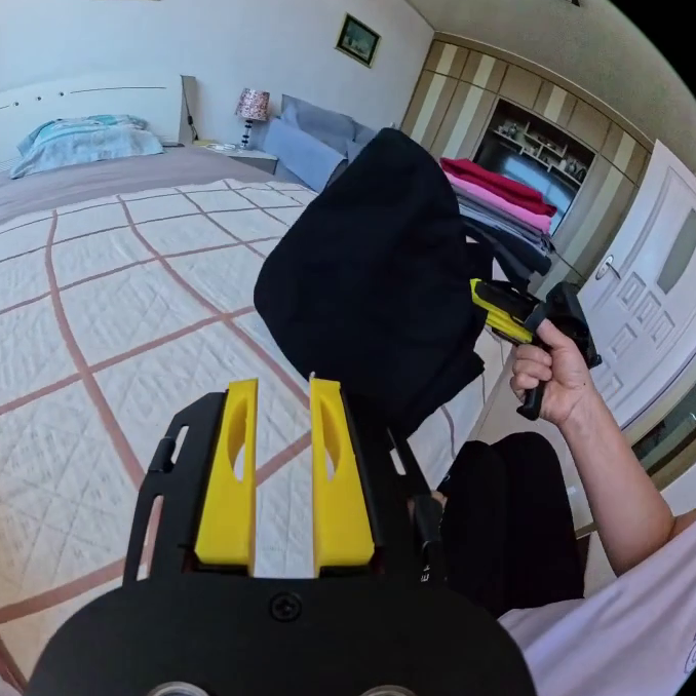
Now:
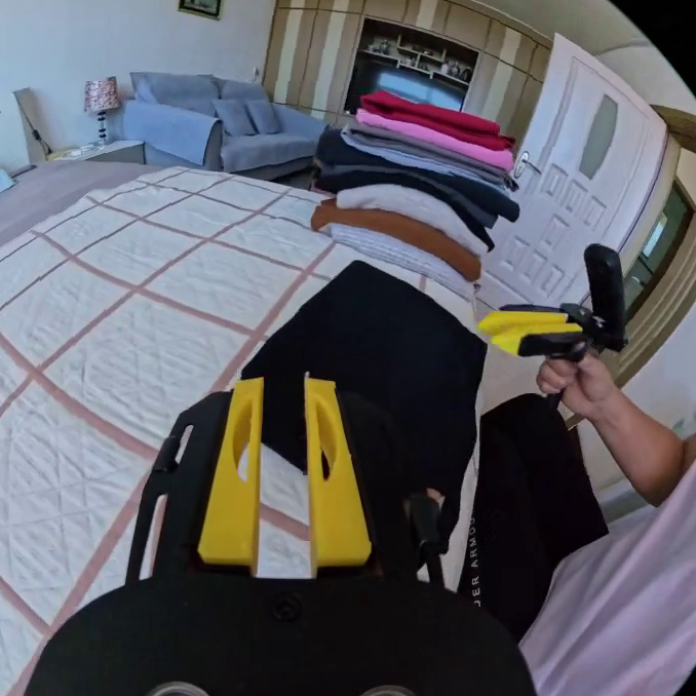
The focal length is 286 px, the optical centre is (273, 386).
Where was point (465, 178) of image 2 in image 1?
[509, 233]
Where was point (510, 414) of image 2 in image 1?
[508, 441]
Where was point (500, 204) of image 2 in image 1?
[535, 260]
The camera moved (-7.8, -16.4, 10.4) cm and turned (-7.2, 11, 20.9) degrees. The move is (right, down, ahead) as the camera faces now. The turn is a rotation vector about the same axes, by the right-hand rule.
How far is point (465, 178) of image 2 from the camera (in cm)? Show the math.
Match in image 1: (509, 233)
Lens distortion: too large to triangulate
Depth ~ 35.4 cm
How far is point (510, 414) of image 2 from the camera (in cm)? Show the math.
Match in image 1: (508, 441)
Lens distortion: too large to triangulate
Depth ~ 43.9 cm
